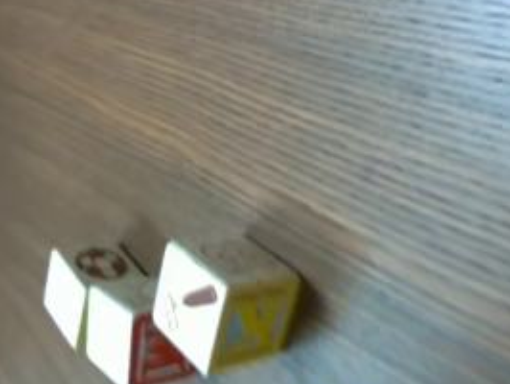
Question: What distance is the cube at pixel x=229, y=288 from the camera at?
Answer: Along the camera's viewing axis, the cube at pixel x=229, y=288 is 0.169 metres out.

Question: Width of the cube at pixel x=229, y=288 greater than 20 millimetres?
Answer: yes

